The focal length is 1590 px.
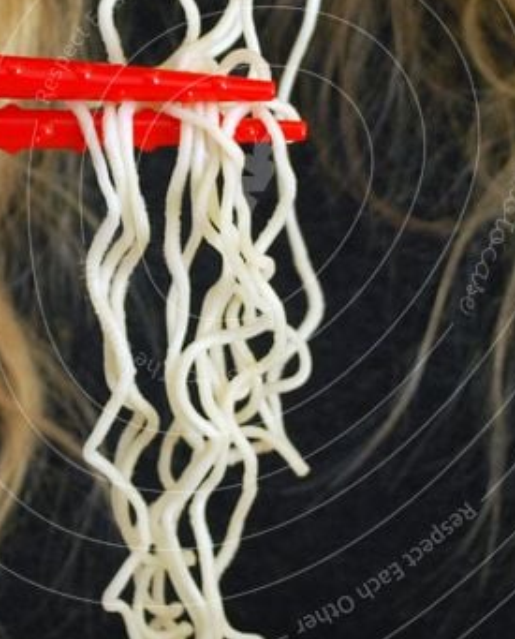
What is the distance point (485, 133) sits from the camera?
1.85 feet

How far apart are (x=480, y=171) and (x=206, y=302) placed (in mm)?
123

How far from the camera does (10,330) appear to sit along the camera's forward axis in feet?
1.91

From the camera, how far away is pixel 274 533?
0.59m

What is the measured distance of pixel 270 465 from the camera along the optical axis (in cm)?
58

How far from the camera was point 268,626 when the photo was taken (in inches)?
23.1

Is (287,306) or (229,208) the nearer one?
(229,208)

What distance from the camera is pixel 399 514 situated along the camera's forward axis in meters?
0.59

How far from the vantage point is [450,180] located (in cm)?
56

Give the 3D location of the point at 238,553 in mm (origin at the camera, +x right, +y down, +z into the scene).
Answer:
(-7, 85, 586)

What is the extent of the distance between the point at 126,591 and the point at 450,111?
0.70ft

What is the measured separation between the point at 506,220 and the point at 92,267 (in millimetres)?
170

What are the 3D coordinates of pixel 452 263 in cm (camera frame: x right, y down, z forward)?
(7, -2, 57)

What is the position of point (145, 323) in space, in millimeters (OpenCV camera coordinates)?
(-40, 1, 567)

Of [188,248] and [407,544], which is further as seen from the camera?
[407,544]

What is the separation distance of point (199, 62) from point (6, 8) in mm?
103

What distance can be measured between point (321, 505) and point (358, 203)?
0.37 feet

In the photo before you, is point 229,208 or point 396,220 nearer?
point 229,208

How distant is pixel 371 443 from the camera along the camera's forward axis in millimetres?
584

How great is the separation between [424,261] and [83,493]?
156 mm

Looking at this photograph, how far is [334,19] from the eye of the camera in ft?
1.84
